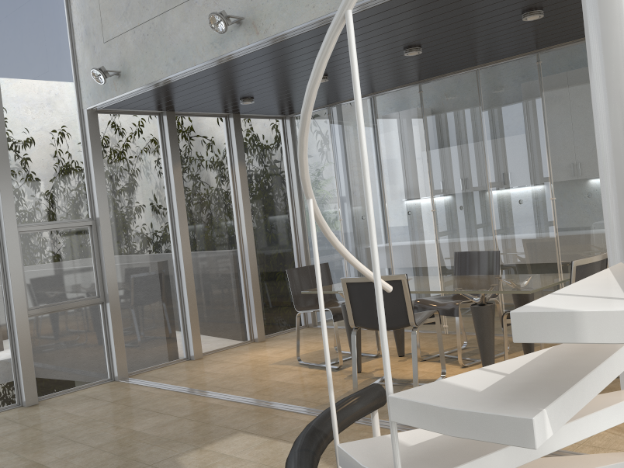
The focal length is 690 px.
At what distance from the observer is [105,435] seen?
499 centimetres

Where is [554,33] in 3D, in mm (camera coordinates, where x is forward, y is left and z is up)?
(5683, -2013, 1662)

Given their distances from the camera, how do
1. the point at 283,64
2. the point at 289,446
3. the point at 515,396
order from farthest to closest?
the point at 283,64
the point at 289,446
the point at 515,396

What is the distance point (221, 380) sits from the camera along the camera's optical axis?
20.8 feet

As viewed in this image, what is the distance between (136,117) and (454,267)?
3622mm

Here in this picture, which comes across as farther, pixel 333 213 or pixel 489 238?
pixel 333 213

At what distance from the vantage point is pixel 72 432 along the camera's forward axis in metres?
5.17

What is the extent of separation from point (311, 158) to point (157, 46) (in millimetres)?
3068

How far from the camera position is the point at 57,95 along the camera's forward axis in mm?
6653

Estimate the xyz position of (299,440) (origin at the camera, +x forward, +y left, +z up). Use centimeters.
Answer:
(224, 4, -67)

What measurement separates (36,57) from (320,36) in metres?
3.10

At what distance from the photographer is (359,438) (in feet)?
14.1

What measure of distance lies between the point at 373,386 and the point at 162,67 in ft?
12.8

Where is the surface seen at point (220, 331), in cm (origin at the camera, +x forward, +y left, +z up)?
(786, 104, -111)

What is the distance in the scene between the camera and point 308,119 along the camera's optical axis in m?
1.83

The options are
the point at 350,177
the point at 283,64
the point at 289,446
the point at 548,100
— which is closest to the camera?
the point at 289,446

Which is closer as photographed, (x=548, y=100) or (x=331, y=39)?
(x=331, y=39)

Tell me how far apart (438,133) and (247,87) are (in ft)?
6.72

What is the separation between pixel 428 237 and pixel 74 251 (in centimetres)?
361

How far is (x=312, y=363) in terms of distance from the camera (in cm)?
656

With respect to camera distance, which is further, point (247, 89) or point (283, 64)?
point (247, 89)

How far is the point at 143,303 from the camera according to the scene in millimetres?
7180

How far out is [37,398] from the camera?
623 cm
